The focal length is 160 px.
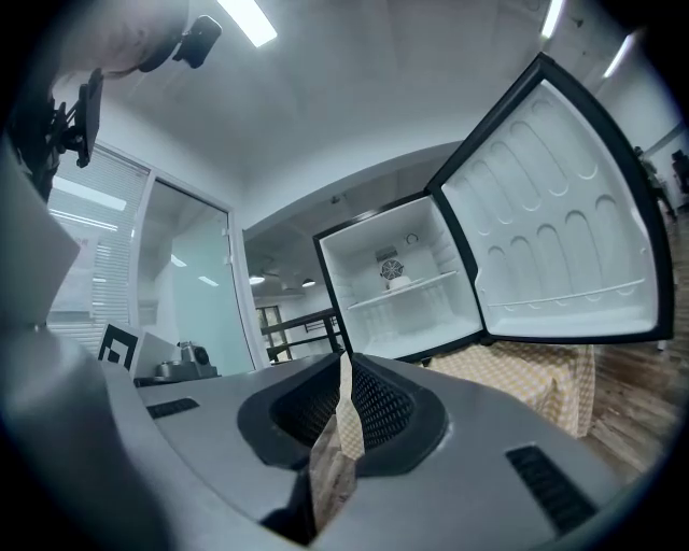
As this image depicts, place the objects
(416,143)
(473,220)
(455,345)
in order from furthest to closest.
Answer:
(416,143)
(455,345)
(473,220)

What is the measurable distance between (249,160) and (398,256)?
7.286 ft

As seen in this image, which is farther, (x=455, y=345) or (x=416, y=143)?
(x=416, y=143)

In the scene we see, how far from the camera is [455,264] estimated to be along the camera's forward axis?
0.417 metres

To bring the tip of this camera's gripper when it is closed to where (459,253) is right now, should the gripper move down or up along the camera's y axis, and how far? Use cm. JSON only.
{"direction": "up", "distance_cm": 11.4}

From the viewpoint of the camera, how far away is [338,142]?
56.68 inches

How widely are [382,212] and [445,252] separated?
23.3 cm

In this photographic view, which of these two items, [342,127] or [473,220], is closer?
[473,220]

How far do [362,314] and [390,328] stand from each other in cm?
12.8

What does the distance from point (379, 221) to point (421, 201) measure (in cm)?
14.3

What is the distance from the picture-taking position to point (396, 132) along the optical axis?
1315mm

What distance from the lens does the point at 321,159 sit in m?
1.471

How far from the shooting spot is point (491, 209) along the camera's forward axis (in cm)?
25.9

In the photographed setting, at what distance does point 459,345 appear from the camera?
1.257 ft

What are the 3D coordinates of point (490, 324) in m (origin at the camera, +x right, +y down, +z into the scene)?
(0.324, 0.108, 0.283)

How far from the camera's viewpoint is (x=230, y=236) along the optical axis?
142.7cm

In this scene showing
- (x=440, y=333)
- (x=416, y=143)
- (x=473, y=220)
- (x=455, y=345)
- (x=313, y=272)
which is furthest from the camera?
(x=313, y=272)

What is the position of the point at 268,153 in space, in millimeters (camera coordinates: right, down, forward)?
(-914, -1471, 1577)

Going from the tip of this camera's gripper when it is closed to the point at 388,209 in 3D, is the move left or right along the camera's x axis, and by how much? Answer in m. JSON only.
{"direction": "right", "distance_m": 0.137}

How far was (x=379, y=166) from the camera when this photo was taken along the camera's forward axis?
1.391 meters

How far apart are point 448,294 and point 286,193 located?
1687 mm

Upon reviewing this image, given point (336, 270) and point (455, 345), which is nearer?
point (455, 345)

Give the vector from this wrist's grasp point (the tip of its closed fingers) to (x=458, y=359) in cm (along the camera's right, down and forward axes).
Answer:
(30.8, 17.1, 24.8)

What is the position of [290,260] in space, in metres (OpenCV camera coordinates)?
(-1.207, -0.329, 3.479)

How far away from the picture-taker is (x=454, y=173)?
309 mm

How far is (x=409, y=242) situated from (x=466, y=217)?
0.310 meters

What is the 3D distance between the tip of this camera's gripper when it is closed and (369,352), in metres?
0.486
